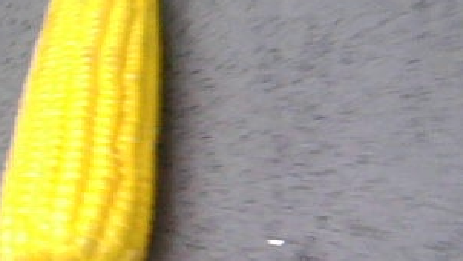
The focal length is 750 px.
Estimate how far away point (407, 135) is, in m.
0.300
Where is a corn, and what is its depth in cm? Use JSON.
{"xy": [71, 232], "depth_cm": 22.9}
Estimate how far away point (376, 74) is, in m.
0.319
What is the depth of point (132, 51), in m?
0.276
